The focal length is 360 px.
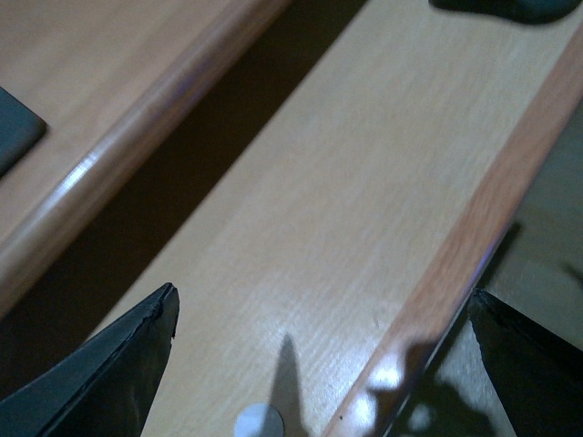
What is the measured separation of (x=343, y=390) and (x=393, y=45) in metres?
0.23

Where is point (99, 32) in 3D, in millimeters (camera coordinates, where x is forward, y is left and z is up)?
(226, 120, 120)

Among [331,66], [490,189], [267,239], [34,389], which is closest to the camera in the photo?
[34,389]

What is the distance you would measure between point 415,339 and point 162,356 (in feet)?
0.34

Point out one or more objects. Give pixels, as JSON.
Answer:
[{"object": "mouse", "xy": [506, 6]}]

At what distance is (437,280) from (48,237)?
0.585 feet

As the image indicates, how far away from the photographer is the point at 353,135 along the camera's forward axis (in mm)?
238

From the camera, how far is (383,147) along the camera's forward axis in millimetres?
228

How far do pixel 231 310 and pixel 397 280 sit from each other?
9.3 cm

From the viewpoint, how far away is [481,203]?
0.17 m

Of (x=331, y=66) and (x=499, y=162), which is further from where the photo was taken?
(x=331, y=66)

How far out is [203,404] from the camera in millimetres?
186

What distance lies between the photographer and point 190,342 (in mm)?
204

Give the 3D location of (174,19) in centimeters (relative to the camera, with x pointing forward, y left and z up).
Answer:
(20.6, 6.7, 11.7)

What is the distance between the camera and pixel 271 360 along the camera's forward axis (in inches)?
7.39

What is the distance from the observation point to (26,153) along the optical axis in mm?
185

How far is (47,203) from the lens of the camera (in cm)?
16.6

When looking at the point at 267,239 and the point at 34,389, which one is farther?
the point at 267,239
